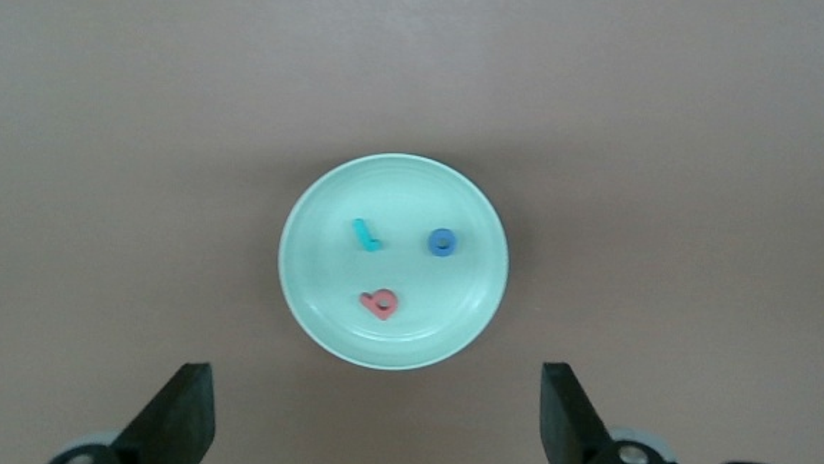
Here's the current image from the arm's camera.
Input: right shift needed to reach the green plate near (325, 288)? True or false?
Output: false
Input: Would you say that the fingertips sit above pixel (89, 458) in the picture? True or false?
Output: True.
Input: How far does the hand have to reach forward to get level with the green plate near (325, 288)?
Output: Around 0.332 meters forward.
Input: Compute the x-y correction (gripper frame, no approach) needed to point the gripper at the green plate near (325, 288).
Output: Move 0.070 meters left and 0.079 meters down.
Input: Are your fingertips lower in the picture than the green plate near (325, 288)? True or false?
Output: True.
